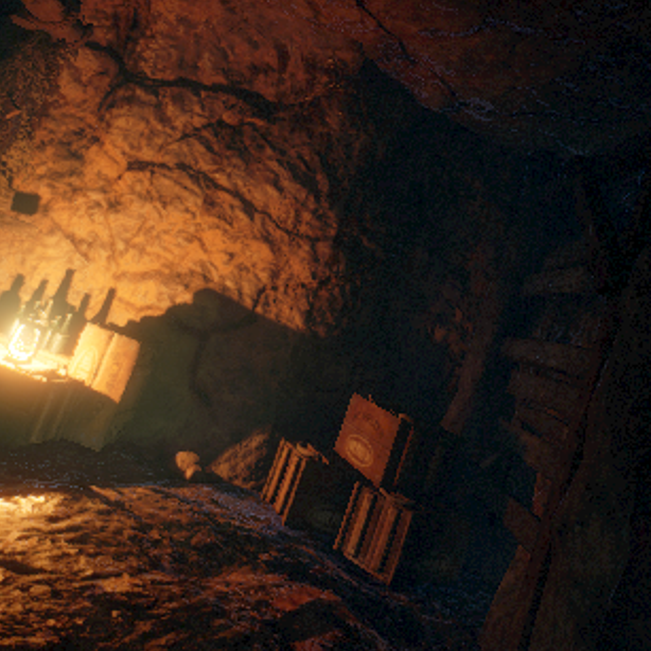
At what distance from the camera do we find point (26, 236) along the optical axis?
731 centimetres

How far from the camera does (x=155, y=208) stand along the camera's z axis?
7.63 metres

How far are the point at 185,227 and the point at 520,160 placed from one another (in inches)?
156

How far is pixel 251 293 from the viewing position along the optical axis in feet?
24.9

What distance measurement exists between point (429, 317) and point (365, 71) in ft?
9.43

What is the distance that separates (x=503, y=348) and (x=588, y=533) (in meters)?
3.46

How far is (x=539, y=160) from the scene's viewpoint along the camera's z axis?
743 centimetres

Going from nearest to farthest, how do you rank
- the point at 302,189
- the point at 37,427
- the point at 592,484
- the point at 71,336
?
1. the point at 592,484
2. the point at 37,427
3. the point at 302,189
4. the point at 71,336

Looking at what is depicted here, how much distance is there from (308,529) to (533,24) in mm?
4731

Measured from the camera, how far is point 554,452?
5299 mm

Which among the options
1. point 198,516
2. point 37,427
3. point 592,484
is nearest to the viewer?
point 592,484

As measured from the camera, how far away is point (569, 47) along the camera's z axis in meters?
5.02

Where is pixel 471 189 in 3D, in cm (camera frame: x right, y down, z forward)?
(175, -163, 781)

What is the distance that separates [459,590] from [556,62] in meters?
4.84

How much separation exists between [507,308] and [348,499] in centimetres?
262

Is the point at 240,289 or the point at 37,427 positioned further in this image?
the point at 240,289

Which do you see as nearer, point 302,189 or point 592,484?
point 592,484

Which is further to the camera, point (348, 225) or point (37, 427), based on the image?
point (348, 225)

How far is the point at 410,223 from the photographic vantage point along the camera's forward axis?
25.6 ft

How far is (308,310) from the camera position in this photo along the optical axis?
24.6ft

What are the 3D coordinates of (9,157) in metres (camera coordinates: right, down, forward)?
(-3.24, -1.76, 7.06)

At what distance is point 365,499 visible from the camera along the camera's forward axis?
242 inches

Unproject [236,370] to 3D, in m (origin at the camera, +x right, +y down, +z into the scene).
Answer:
(-0.93, 0.42, 7.55)
